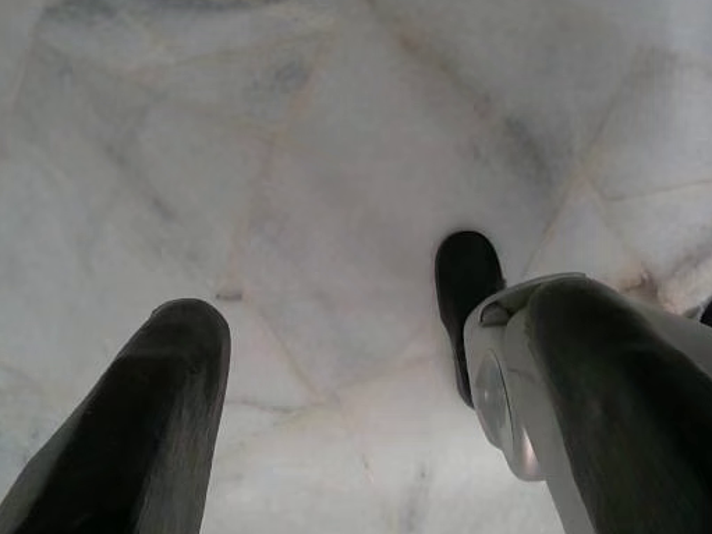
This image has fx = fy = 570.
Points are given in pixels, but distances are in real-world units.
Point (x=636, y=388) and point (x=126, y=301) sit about 25 in from each other.
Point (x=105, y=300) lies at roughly 25 in from the camera.
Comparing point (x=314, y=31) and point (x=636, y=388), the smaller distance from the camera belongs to point (x=636, y=388).
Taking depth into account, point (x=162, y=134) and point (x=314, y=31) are 8 in apart.
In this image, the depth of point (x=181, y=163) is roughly 25 in.
